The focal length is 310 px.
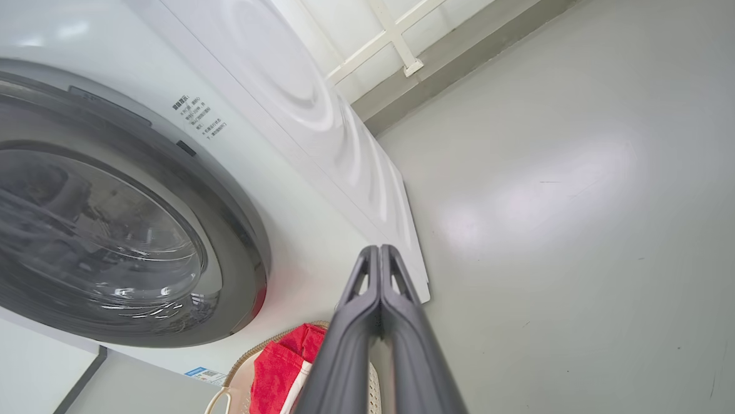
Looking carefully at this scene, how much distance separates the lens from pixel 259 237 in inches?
16.32

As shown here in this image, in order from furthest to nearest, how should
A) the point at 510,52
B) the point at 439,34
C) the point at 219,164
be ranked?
the point at 439,34 > the point at 510,52 > the point at 219,164

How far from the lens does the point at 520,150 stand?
0.703 m

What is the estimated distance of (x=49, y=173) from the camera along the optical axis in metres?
0.392

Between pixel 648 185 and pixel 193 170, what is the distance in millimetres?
655

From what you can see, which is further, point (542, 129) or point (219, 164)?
point (542, 129)

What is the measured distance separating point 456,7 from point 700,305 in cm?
121.6

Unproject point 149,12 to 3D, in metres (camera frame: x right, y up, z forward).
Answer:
(-0.207, 0.184, 0.281)

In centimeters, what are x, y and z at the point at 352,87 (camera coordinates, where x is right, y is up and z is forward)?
(-6.2, 49.9, 127.7)

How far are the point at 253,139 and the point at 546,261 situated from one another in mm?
481

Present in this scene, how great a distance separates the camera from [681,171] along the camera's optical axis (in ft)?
1.486

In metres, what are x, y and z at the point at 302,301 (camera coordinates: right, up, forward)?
(-0.113, -0.165, 0.535)

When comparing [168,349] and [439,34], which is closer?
[168,349]

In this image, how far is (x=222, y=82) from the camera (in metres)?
0.331

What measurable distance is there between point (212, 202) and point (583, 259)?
0.532 meters

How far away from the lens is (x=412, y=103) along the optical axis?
1.151m

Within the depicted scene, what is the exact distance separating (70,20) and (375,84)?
1112 millimetres

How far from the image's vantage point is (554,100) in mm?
734

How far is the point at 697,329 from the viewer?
1.100 ft

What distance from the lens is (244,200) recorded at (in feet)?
1.270

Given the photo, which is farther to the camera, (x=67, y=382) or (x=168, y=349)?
(x=67, y=382)

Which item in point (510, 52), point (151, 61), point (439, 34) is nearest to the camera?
point (151, 61)

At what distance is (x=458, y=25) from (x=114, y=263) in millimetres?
1342
